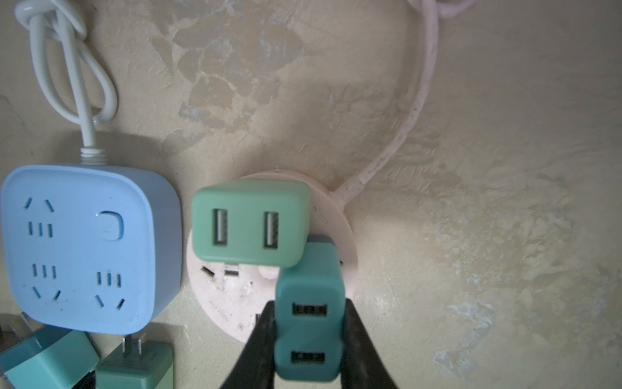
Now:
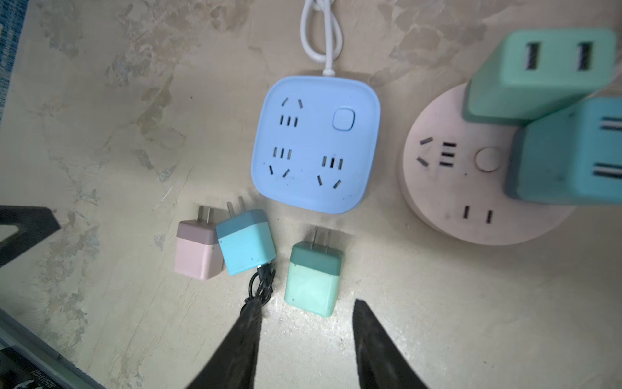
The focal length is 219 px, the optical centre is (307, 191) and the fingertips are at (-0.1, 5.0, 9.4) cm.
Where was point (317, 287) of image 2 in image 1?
out of view
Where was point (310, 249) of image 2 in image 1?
[116, 369]
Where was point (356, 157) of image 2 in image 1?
[135, 271]
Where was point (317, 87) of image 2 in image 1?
[66, 182]
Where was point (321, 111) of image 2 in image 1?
[79, 216]
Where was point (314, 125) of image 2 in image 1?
[75, 235]
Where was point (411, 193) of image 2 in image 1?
[202, 305]
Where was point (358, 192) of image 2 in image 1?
[147, 311]
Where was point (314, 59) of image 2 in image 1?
[73, 122]
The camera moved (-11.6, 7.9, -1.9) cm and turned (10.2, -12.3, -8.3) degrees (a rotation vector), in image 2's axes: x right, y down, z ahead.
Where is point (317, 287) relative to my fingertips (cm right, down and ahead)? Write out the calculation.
Match in image 1: out of view, so can't triangulate
Estimated depth ≈ 16.7 cm
Right of the camera ≈ 0.7 cm
Down from the camera ≈ 6.8 cm
From the fingertips = (right, down, depth) - fingertips = (0.7, 6.8, 16.7) - (-0.1, 5.0, 9.4) = (0.8, 1.8, 7.3) cm
Is that point where the fingertips would close? no
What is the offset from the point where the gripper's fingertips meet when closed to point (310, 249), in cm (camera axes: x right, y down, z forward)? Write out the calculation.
Match in image 1: (116, 369)
Lens distortion: small
With the camera's turn undone = (116, 369) rotated by (-10.2, 12.3, 8.3) degrees = (142, 377)
Shift in x = 142 - 310 = -168 px
Pixels from centre = 142 - 307 = -165 px
Depth = (focal length * move right - pixels from centre * move ahead) / shift = (219 * (-11.6) - (-165) * (-1.9)) / (-168) = (-2540.4 - 313.5) / (-168) = -2853.9 / (-168) = 17.0 cm
Right of the camera ≈ 0.2 cm
Down from the camera ≈ 4.2 cm
From the fingertips = (right, down, depth) - fingertips = (0.2, 4.2, 17.0) - (-0.1, 5.0, 9.4) = (0.3, -0.8, 7.6) cm
Is that point where the fingertips would close? no
